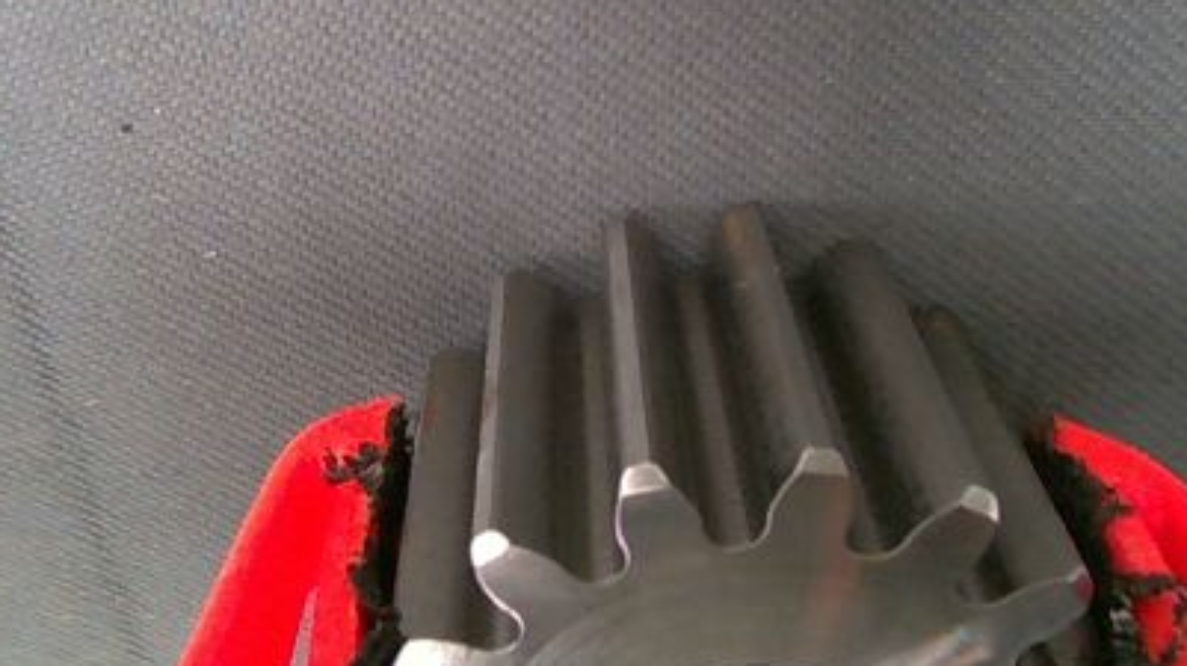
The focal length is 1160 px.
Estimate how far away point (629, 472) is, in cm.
6.8
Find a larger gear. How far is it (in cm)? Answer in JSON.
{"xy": [741, 578], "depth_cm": 6.9}
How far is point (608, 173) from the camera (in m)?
0.090
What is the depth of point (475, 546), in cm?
6.8
